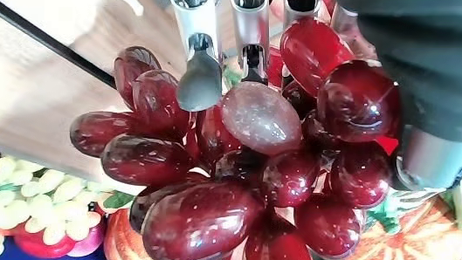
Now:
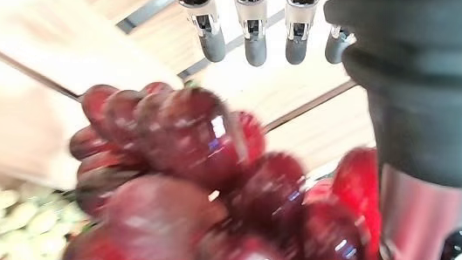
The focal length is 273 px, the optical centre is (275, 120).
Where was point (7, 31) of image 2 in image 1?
[32, 7]
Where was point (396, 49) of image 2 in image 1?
on the gripper
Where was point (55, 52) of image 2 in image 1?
[84, 33]
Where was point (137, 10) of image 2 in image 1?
out of view
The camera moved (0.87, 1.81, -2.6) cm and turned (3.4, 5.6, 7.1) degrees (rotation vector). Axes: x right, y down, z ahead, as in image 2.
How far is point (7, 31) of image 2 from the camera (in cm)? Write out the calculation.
In image 1: (32, 7)
Lens distortion: small
With the camera's turn undone = (32, 7) rotated by (-3.4, -5.6, -7.1) degrees = (-27, 50)
Shift in x = -27 - 7 = -34 px
Pixels from centre = -27 - 275 = -302 px
Depth = (focal length * move right - pixels from centre * move ahead) / shift = (273 * 0.87 - (-302) * (-2.6)) / (-34) = (237.51 - 785.2) / (-34) = -547.69 / (-34) = 16.1 cm
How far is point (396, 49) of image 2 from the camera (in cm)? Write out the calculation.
In image 1: it moves with the camera, so can't triangulate
Depth ~ 5.1 cm
